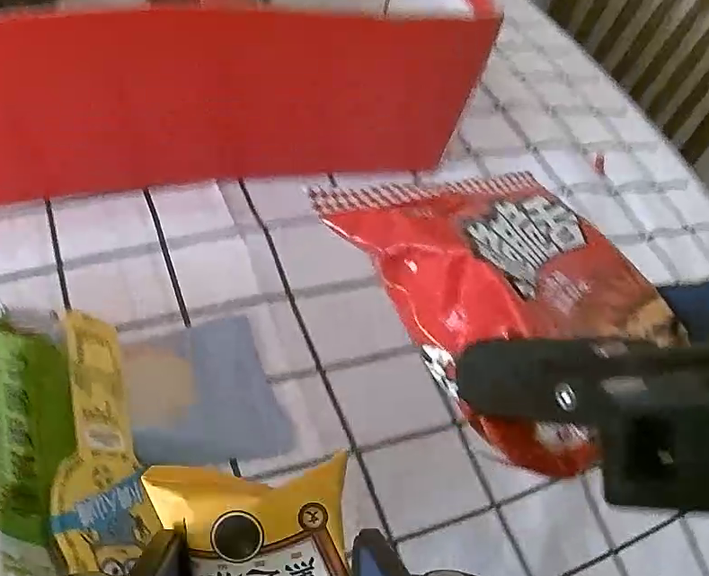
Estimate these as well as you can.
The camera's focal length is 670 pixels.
I need to know: is the red bag at [491, 288] nearer the camera than point [35, 110] is?
Answer: Yes.
What is the depth value of point [32, 234]?
Answer: Approx. 27.5 cm.
Need to know the nearer one: point [50, 387] or point [548, 254].
Answer: Point [548, 254].
Point to the box.
Answer: [177, 101]
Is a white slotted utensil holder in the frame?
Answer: No.
